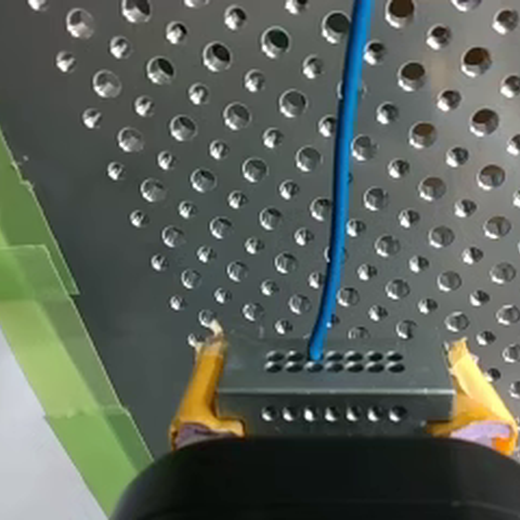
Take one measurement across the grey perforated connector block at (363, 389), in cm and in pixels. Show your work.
Physical size ≈ 4.0 cm
Edge pixels: (220, 383), (454, 393)
Size in pixels = √((454 - 220)² + (393 - 383)²) = 234 px
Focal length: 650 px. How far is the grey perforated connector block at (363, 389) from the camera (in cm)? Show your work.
Depth = focal length × physical size / size in pixels = 650 × 4.0 / 234 = 11.1 cm
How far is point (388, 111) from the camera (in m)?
0.219
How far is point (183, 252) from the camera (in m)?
0.256
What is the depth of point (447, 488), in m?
0.079
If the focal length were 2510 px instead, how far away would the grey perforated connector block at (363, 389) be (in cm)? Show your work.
Depth = focal length × physical size / size in pixels = 2510 × 4.0 / 234 = 42.9 cm
